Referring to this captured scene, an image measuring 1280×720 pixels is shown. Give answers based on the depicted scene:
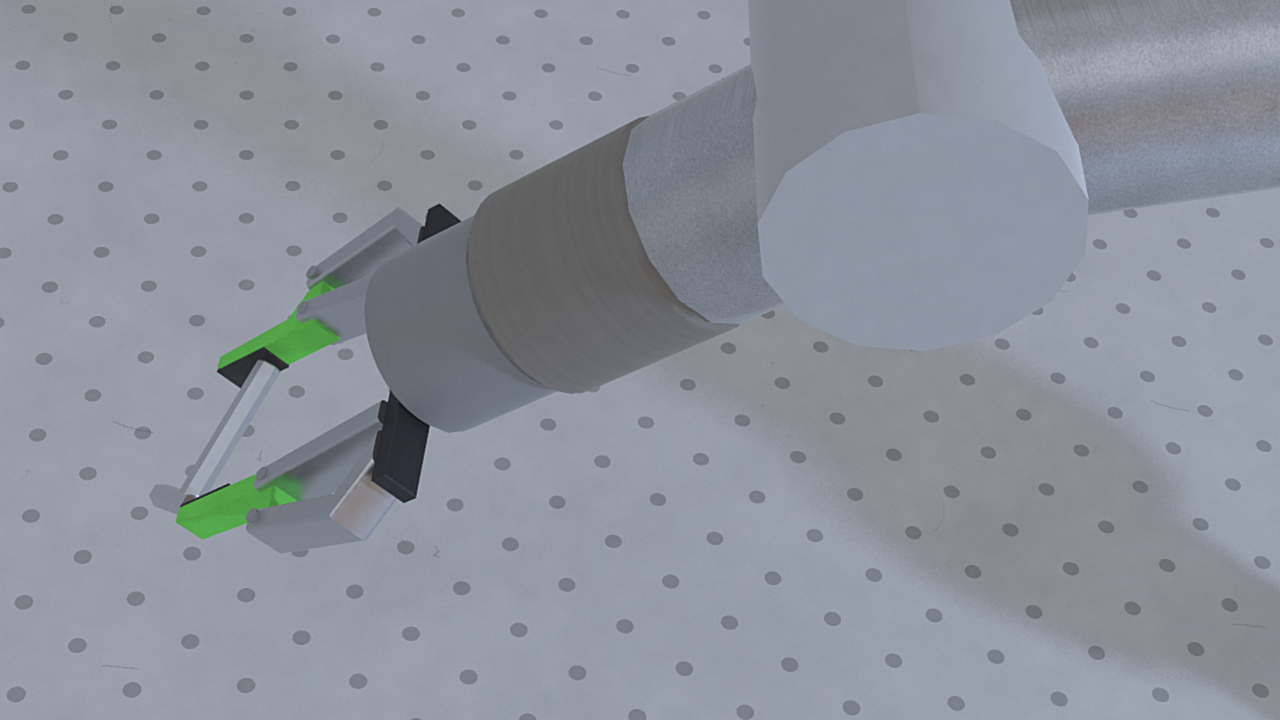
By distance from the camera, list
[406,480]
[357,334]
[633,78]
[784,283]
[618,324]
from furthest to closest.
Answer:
[633,78]
[357,334]
[406,480]
[618,324]
[784,283]

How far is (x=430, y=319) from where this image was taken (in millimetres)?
625

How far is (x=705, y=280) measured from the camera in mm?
579

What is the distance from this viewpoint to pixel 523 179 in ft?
2.035

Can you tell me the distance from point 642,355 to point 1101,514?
0.435 m

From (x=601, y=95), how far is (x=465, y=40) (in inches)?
3.15

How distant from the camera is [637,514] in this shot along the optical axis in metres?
0.957

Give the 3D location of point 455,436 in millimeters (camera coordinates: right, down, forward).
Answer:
(-81, 34, 976)

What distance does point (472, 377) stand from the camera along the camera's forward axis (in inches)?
24.70

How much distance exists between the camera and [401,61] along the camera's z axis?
1.141 m

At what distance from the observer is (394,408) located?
0.643 meters

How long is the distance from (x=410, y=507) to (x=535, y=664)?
95 mm

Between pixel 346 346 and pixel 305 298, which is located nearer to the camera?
pixel 305 298

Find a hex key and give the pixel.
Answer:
[220,441]

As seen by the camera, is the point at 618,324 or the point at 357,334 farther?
the point at 357,334

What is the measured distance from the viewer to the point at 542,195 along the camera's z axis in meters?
0.603

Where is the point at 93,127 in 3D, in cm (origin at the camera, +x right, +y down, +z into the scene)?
(-26.8, -11.4, 108.4)

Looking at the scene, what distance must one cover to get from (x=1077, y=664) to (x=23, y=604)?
0.435 metres
